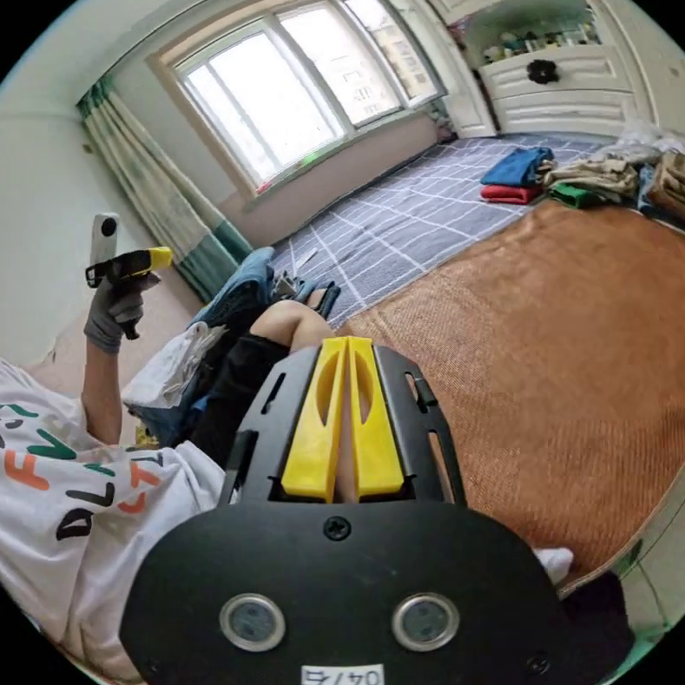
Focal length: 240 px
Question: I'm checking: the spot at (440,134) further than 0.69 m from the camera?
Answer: yes

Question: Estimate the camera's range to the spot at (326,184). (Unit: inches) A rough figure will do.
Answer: roughly 71 in

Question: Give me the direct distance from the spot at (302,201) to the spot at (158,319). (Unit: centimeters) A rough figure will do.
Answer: roughly 142 cm

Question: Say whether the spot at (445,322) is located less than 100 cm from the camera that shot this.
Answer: yes

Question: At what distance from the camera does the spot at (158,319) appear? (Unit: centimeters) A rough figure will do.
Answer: roughly 120 cm

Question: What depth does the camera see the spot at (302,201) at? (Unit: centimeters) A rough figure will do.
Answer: roughly 184 cm

